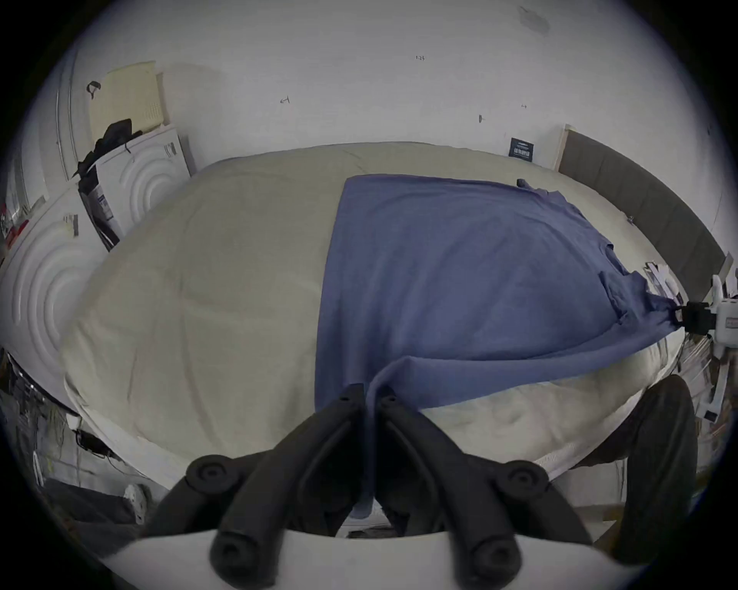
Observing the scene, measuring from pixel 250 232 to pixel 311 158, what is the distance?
1.477 ft

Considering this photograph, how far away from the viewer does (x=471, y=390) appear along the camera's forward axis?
0.463 feet

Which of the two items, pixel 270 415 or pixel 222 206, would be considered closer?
pixel 270 415

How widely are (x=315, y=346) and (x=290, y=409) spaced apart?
5.9cm

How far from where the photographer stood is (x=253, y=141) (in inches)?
32.77

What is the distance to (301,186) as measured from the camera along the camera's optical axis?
42.0 cm

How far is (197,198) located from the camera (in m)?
0.46

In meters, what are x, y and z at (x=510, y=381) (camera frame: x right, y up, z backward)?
(0.111, -0.068, -0.140)

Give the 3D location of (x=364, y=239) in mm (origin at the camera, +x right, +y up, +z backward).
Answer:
(-7, 72, -269)

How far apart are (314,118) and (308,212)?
859mm

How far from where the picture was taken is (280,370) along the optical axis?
170 millimetres

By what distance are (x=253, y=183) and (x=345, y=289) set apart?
1.532ft

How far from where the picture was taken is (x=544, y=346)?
157mm

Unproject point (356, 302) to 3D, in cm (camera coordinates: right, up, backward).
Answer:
(-1.2, -0.6, -20.4)

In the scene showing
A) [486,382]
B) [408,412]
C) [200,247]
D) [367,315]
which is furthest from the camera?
[200,247]

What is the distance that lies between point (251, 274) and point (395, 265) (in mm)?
172

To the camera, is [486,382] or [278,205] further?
[278,205]

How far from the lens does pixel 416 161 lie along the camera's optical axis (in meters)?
0.56

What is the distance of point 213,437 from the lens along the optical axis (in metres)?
0.13

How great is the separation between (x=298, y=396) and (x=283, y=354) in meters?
0.04

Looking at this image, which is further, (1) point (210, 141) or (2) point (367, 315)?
(1) point (210, 141)

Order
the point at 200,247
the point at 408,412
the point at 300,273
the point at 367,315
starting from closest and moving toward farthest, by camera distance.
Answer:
the point at 408,412, the point at 367,315, the point at 300,273, the point at 200,247

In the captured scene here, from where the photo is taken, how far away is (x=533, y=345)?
0.16m
